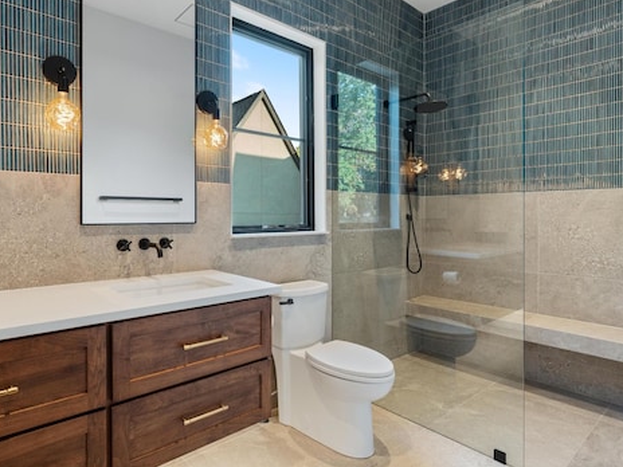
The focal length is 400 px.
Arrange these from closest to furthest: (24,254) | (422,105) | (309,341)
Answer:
(24,254)
(309,341)
(422,105)

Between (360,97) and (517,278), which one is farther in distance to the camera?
(360,97)

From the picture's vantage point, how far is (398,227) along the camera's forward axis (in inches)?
114

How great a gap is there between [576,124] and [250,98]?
7.32ft

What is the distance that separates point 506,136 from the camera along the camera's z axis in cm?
241

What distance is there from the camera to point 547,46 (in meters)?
3.02

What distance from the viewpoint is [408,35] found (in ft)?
11.6

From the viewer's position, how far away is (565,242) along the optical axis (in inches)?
116

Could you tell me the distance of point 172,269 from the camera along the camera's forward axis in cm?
205

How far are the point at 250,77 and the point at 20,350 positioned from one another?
77.8 inches

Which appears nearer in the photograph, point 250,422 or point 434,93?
point 250,422

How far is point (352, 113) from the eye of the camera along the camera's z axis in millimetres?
2898

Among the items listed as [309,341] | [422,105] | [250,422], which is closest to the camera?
[250,422]

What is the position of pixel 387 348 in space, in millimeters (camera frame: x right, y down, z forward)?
(504, 782, 2842)

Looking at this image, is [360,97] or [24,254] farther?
[360,97]

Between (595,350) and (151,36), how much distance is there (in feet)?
10.1

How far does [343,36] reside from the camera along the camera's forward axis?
2947mm

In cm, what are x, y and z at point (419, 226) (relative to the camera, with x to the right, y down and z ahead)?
(72, -5, 280)

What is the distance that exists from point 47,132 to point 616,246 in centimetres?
333

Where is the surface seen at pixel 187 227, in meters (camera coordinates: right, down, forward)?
(-0.68, -0.03, 2.10)

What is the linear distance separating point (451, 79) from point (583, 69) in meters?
0.91

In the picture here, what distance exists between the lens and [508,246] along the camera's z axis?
244 centimetres

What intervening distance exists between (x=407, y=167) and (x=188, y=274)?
1.69m
